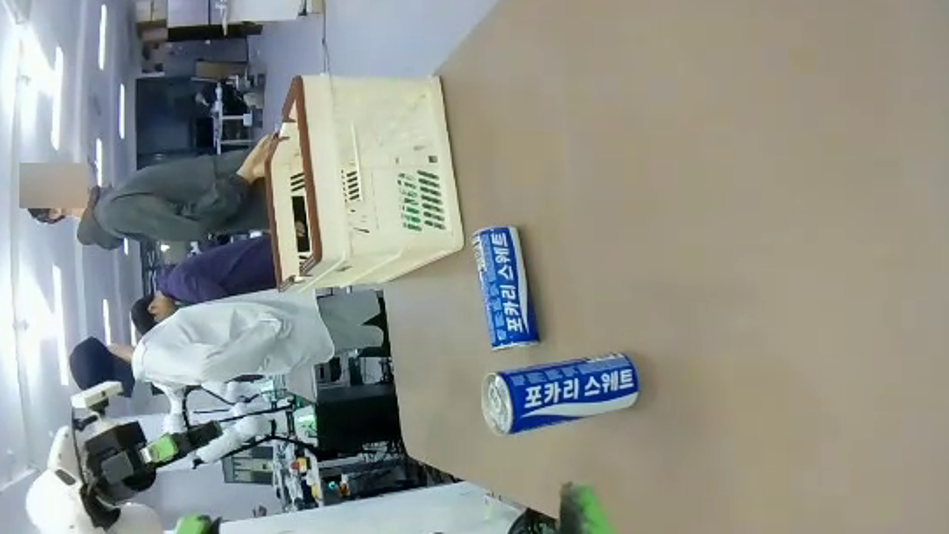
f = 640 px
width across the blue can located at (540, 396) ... 0.05 m
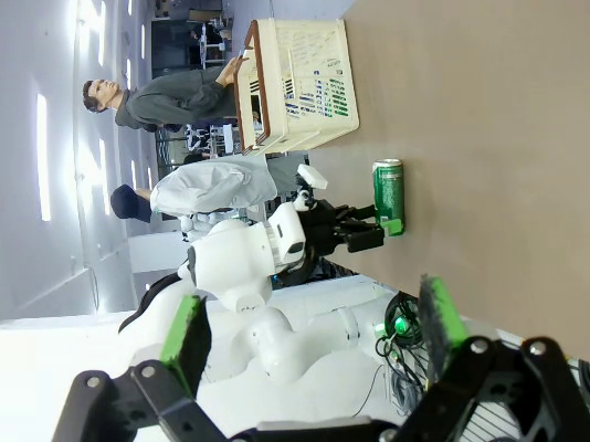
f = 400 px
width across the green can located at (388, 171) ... 0.05 m
